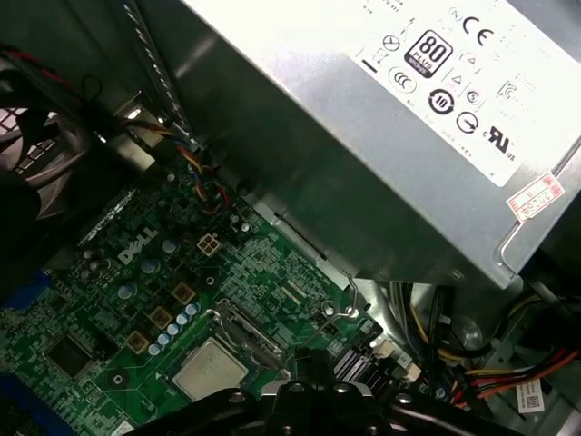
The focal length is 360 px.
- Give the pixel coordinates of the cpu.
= (207, 371)
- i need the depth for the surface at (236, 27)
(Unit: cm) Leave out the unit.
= 8.7
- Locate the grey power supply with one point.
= (363, 136)
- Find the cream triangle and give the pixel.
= Not in frame.
